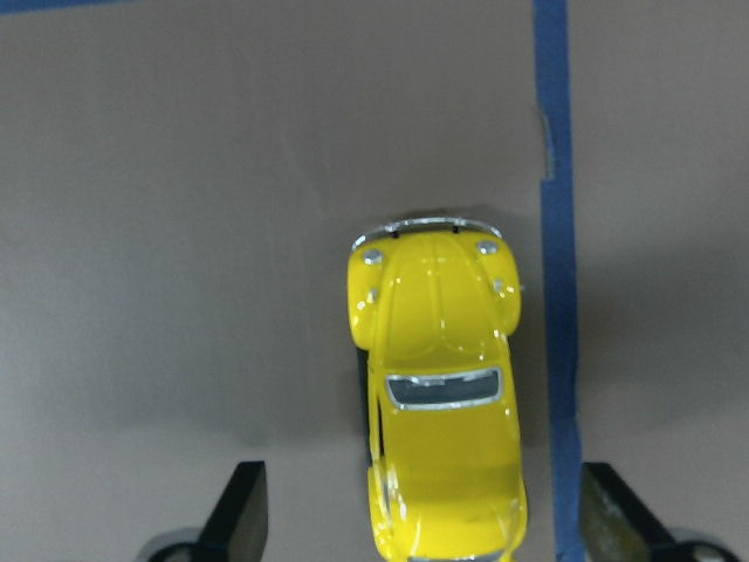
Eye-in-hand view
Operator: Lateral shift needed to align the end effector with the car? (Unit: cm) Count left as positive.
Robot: -0.2
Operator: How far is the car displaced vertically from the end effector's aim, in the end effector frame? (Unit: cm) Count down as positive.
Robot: -6.0
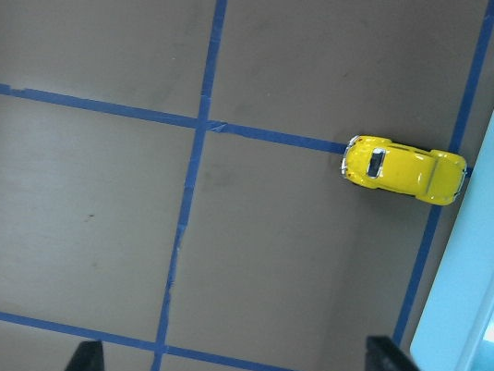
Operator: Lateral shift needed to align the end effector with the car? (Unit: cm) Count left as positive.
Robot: -14.2
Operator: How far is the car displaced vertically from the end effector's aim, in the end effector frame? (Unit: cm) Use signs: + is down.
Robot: -6.0
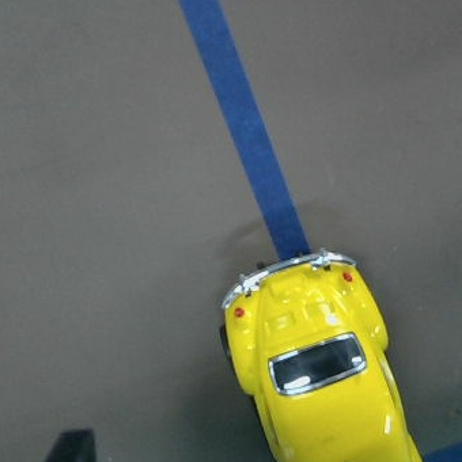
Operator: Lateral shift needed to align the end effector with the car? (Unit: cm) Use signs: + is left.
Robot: -0.6
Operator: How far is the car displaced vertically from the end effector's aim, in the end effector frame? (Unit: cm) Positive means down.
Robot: -2.2
